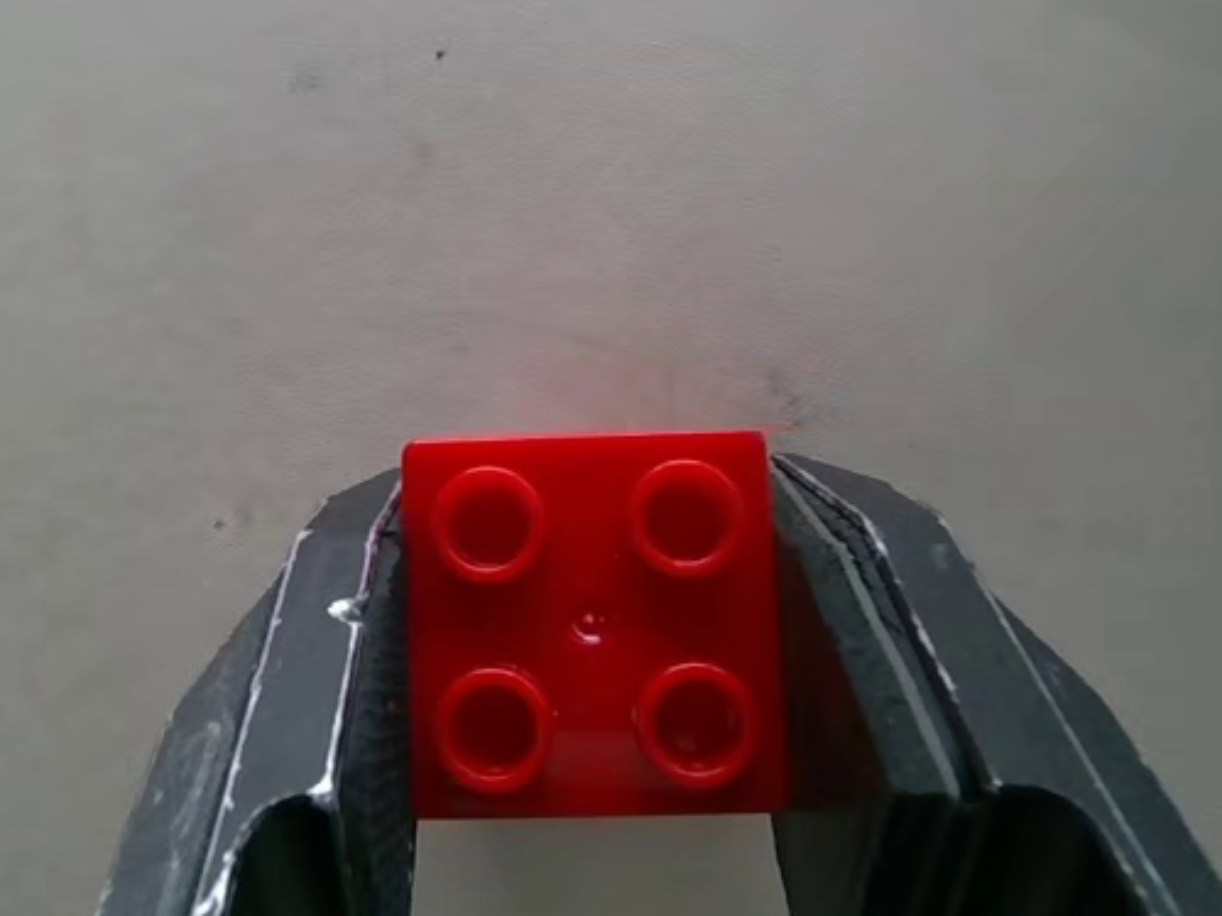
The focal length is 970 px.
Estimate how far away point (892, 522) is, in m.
0.075
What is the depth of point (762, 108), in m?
0.125
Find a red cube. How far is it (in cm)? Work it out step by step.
Position in the image: (596, 674)
Opposite edges: (588, 438), (599, 815)
Size in the image = √((599 - 588)² + (815 - 438)²) = 377 px
Real size ≈ 3.1 cm
Depth = focal length · real size / size in the image = 970 · 3.1 / 377 = 8.0 cm
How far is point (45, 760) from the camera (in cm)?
11.2
